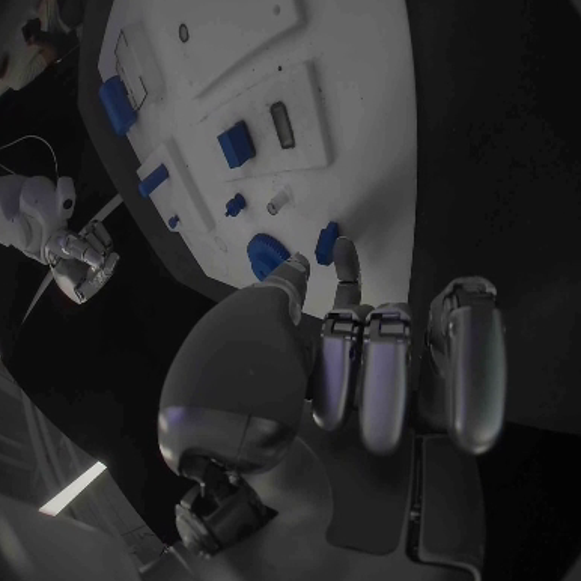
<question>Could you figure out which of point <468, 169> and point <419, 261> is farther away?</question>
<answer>point <419, 261></answer>
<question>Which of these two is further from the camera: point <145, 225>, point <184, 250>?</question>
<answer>point <145, 225></answer>
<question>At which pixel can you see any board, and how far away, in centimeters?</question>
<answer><351, 59>, 7.5 cm</answer>
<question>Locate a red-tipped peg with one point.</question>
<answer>not in view</answer>
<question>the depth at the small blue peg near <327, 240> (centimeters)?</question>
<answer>14.5</answer>
